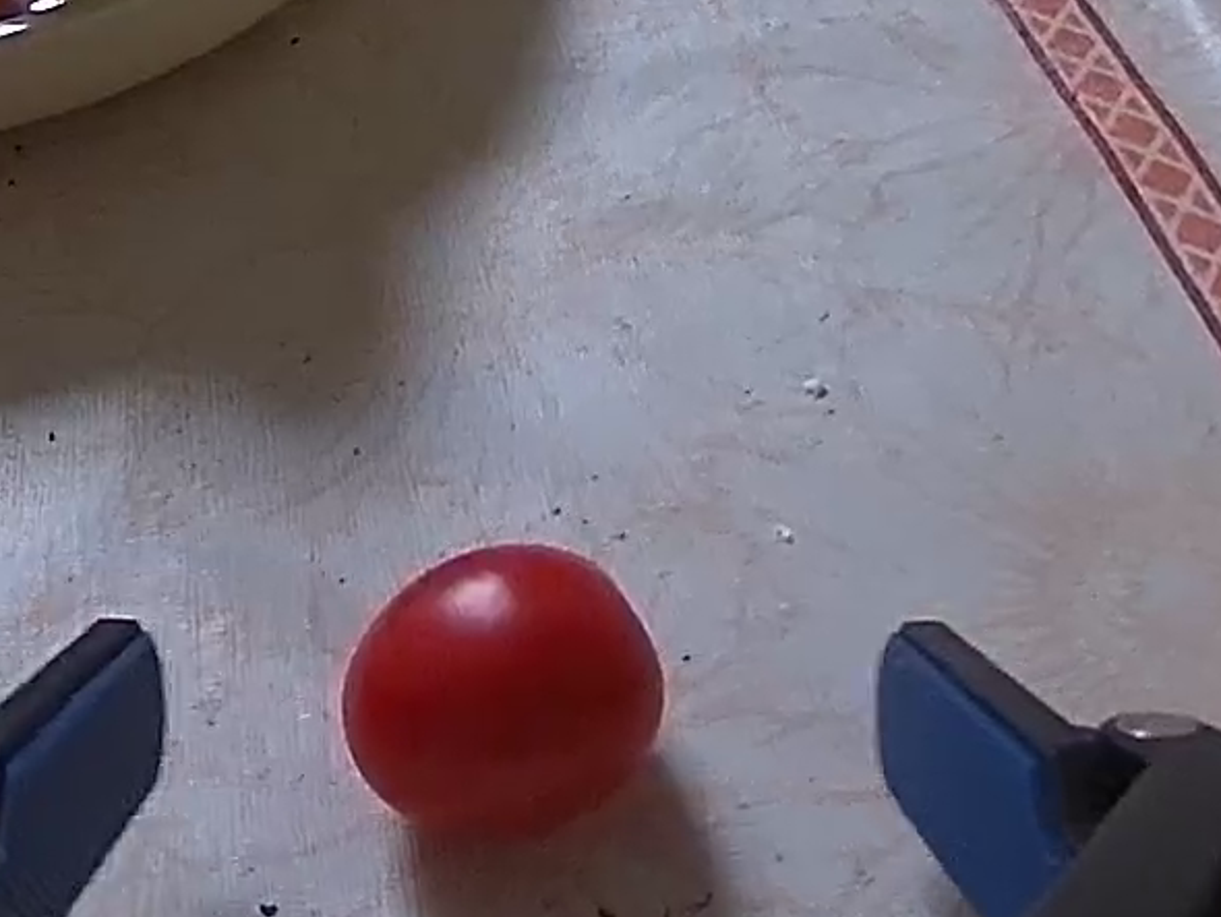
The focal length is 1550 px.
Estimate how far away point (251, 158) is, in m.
0.247
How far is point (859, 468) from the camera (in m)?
0.197
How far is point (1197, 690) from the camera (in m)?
0.169
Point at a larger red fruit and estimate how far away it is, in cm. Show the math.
Position in the image: (503, 688)
Edge pixels: (358, 765), (639, 624)
Size in pixels = √((639 - 358)² + (765 - 624)²) = 314 px
Actual size ≈ 3.2 cm
Depth = focal length × actual size / size in pixels = 1550 × 3.2 / 314 = 15.8 cm
